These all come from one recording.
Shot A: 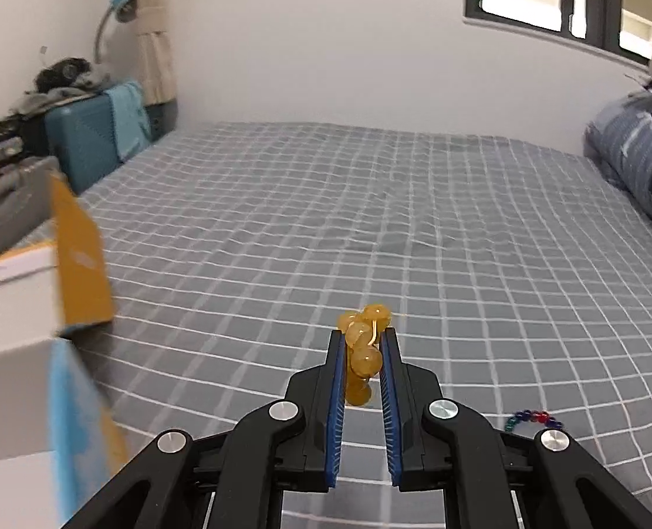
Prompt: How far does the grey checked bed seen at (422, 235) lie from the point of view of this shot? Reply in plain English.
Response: In camera coordinates, the grey checked bed seen at (422, 235) has a depth of 60.7 centimeters.

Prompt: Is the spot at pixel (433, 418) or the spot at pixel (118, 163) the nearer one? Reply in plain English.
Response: Measured from the camera, the closer of the spot at pixel (433, 418) and the spot at pixel (118, 163) is the spot at pixel (433, 418).

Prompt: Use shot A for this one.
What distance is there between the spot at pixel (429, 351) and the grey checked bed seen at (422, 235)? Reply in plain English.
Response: distance from the spot at pixel (429, 351) to the grey checked bed seen at (422, 235) is roughly 28.4 centimeters

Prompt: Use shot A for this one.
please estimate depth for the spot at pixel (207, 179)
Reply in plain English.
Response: The camera's distance to the spot at pixel (207, 179) comes out to 82.3 centimeters.

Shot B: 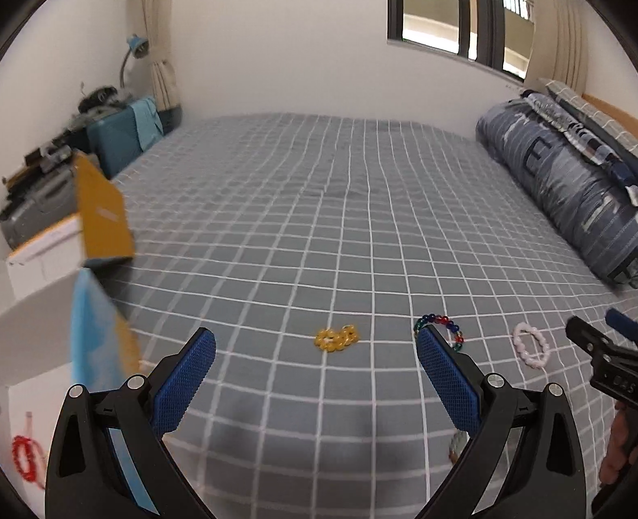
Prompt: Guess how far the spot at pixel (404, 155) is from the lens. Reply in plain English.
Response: The picture puts the spot at pixel (404, 155) at a depth of 74.2 centimeters.

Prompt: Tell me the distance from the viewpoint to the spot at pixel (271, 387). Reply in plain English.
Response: The distance from the camera to the spot at pixel (271, 387) is 21.5 centimeters.

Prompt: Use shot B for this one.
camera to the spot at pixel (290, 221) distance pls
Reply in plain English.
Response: The spot at pixel (290, 221) has a depth from the camera of 44.8 centimeters.

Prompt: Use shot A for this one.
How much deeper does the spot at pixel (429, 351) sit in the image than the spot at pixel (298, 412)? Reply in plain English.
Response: Along the optical axis, the spot at pixel (429, 351) is offset behind the spot at pixel (298, 412) by 28.9 centimeters.

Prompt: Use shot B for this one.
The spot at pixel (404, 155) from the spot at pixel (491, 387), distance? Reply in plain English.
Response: The distance of the spot at pixel (404, 155) from the spot at pixel (491, 387) is about 81.5 centimeters.

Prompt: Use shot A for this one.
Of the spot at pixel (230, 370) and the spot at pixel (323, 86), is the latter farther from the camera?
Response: Yes

